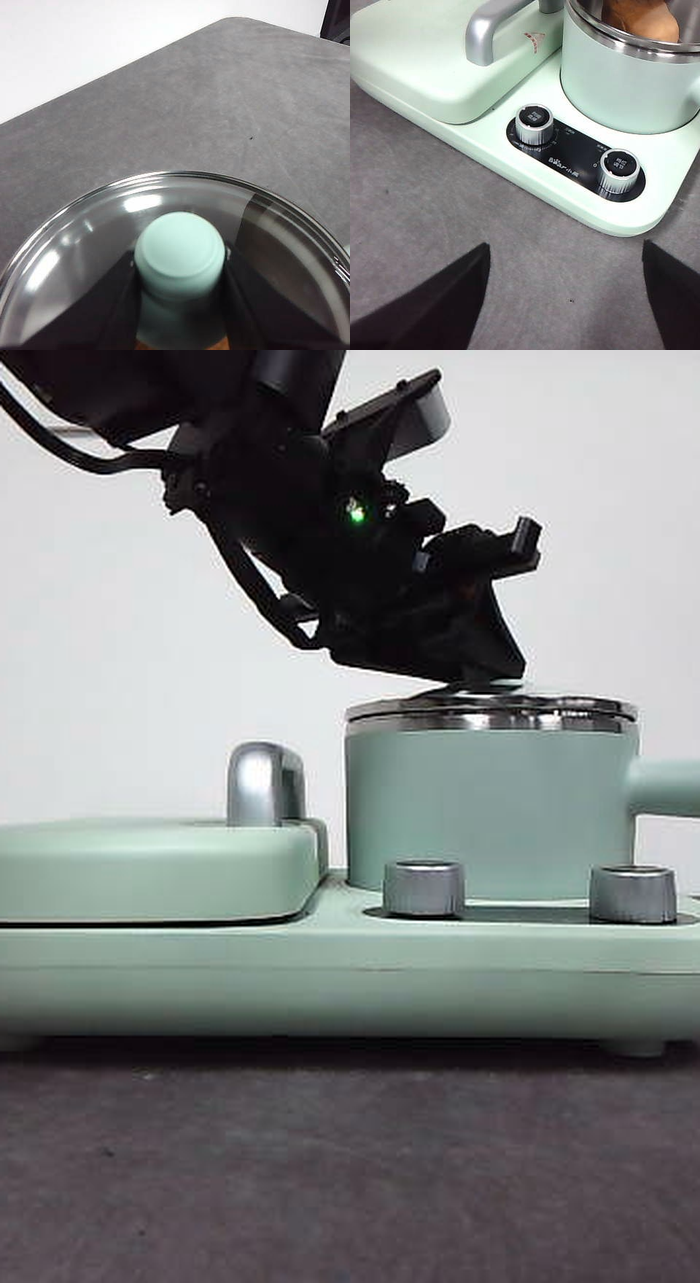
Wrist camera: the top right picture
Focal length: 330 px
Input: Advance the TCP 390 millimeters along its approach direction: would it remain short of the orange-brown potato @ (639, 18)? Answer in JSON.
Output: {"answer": false}
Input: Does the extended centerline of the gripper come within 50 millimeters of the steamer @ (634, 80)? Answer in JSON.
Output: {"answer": false}
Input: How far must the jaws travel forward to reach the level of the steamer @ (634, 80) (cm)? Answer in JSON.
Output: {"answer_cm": 16.9}
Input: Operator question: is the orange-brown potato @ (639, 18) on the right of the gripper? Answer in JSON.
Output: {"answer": true}
